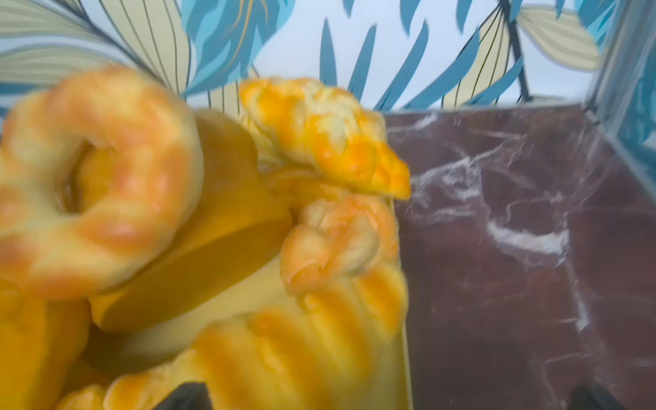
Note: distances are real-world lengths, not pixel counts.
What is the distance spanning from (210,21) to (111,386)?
36.0 cm

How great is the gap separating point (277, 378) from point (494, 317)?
16.7 centimetres

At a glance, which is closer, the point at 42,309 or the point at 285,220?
the point at 42,309

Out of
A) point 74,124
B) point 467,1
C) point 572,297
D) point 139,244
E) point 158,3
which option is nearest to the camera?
point 139,244

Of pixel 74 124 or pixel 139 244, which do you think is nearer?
pixel 139 244

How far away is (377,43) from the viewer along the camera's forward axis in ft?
1.43

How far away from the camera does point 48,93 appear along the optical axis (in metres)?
0.20

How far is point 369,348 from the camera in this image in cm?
18.8

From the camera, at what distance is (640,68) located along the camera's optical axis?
387 millimetres

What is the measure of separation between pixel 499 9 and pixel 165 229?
40.6 cm

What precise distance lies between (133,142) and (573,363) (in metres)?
0.28

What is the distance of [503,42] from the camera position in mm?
420

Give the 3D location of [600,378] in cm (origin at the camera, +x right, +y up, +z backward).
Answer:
(16.9, -10.1, -21.6)

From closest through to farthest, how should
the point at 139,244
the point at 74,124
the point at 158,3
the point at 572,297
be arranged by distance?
the point at 139,244, the point at 74,124, the point at 572,297, the point at 158,3

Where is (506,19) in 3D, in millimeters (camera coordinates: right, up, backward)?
(208, 201, -403)

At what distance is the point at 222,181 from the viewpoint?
0.731ft

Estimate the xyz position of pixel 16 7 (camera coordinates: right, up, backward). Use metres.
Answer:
(-0.324, 0.196, -0.446)

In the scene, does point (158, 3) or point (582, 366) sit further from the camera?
point (158, 3)

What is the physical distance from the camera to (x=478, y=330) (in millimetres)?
249

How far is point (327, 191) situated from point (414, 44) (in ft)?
0.76

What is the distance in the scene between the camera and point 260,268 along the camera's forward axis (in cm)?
30.3

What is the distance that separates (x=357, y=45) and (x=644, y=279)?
357 mm

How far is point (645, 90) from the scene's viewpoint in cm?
38.5
